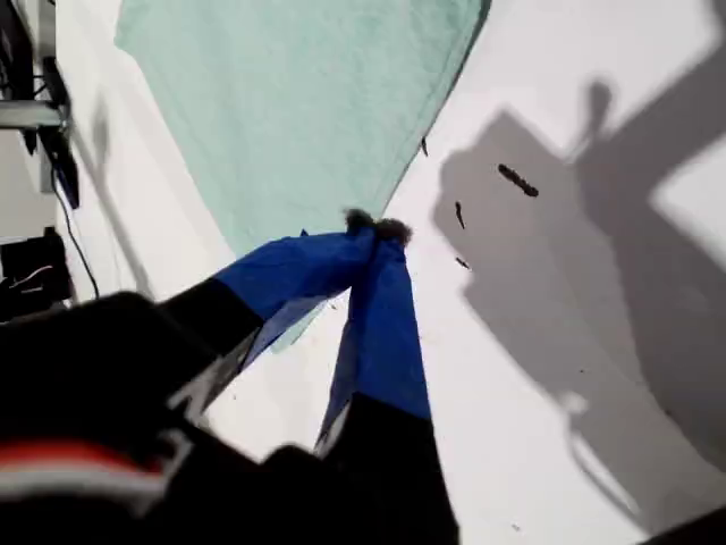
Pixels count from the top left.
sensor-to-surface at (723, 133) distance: 5.0 inches.
